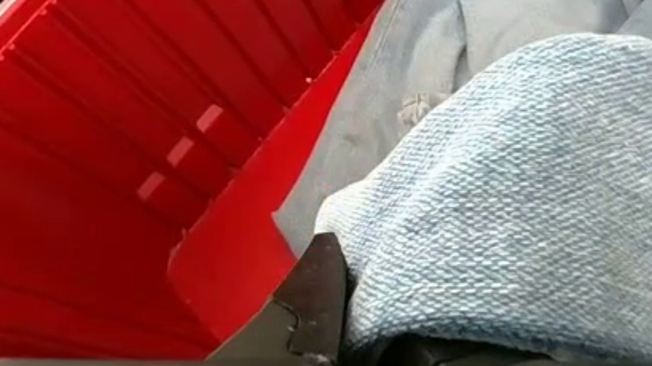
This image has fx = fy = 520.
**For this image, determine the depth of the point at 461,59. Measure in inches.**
Its depth is about 14.2 in.

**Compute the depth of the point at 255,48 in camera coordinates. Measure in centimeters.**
36.2 cm.

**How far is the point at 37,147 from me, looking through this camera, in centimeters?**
It's about 28.7 cm away.

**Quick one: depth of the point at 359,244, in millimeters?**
Estimated at 93 mm.

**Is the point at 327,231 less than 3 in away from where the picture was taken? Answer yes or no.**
No

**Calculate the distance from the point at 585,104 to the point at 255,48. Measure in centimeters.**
The distance is about 30.4 cm.

